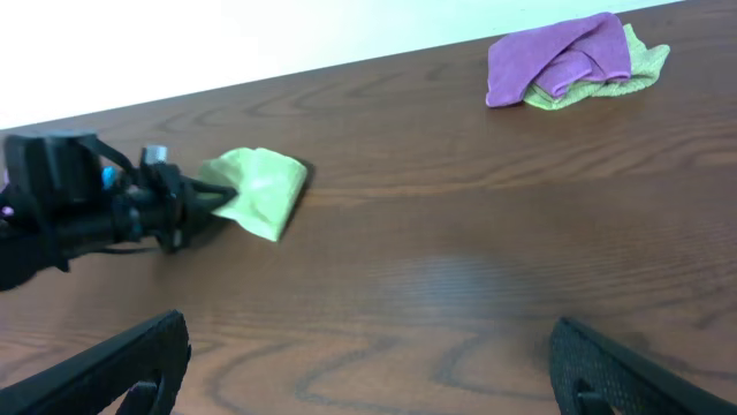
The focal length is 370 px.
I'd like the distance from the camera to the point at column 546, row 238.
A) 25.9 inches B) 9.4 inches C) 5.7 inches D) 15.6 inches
D

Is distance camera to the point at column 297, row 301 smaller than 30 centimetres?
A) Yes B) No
B

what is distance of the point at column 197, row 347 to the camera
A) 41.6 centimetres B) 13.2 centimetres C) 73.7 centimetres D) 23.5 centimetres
A

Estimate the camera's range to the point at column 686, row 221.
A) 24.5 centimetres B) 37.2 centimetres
B

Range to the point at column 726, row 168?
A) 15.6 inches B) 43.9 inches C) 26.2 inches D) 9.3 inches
A

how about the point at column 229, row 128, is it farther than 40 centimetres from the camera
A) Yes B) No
A

